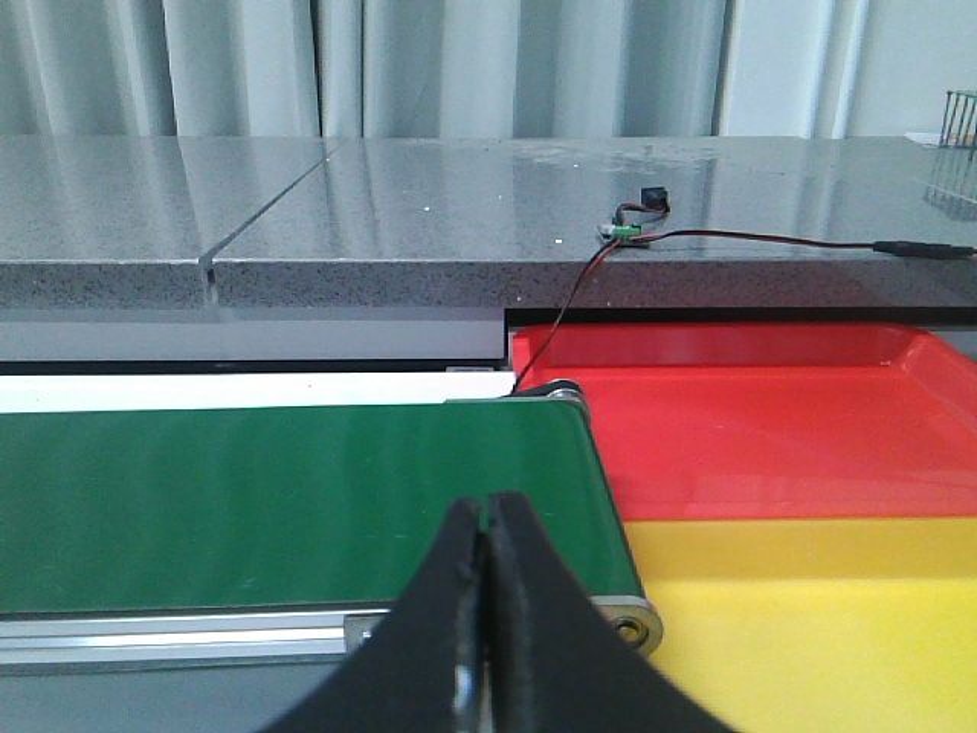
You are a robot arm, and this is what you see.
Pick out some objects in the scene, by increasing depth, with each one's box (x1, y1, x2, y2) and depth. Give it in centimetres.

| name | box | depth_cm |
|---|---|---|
| green board | [0, 400, 641, 614] | 32.2 |
| yellow panel | [626, 518, 977, 733] | 34.8 |
| red tray | [525, 324, 977, 521] | 52.2 |
| small black electronic component | [641, 186, 670, 214] | 70.1 |
| metal wire rack | [939, 90, 977, 148] | 108.5 |

